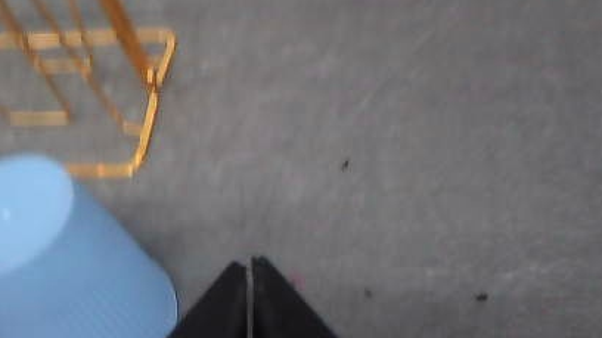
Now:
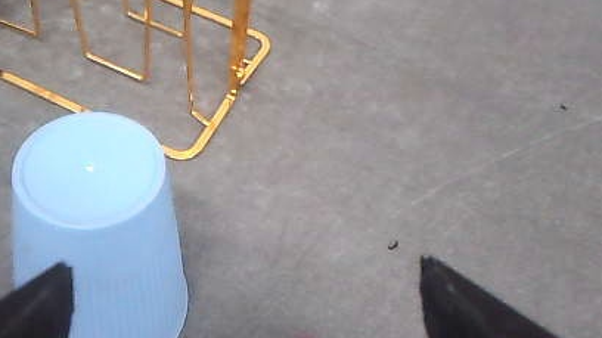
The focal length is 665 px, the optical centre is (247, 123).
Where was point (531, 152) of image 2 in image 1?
[443, 28]
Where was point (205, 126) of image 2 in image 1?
[140, 135]
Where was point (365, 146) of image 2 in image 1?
[290, 89]
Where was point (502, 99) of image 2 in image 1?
out of view
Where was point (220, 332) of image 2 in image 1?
hidden
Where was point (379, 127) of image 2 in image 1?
[298, 66]
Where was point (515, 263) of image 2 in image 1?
[460, 131]
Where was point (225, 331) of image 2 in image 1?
hidden
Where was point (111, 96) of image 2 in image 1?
[47, 145]
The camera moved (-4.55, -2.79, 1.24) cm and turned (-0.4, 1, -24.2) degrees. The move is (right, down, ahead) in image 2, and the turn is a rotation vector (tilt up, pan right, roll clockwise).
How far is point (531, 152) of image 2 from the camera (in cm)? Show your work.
Match in image 1: (443, 28)
Lens distortion: small
Corrected for the turn = (443, 28) rotated by (0.4, -1, 24.2) degrees = (453, 110)
Disparity in x = 453 − 531 = -78 px
Pixels from centre = 453 − 247 = 206 px
Depth = (focal length × move right − pixels from centre × move ahead) ÷ disparity = (665 × (-4.55) − 206 × 1.24) ÷ (-78) = (-3025.75 − 255.44) ÷ (-78) = -3281.19 ÷ (-78) = 42.1 cm
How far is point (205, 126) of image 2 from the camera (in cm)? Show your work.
Match in image 1: (140, 135)
Lens distortion: small
Corrected for the turn = (140, 135) rotated by (0.4, -1, 24.2) degrees = (134, 83)
Disparity in x = 134 − 205 = -71 px
Pixels from centre = 134 − 247 = -113 px
Depth = (focal length × move right − pixels from centre × move ahead) ÷ disparity = (665 × (-4.55) − (-113) × 1.24) ÷ (-71) = (-3025.75 − (-140.12)) ÷ (-71) = -2885.63 ÷ (-71) = 40.6 cm
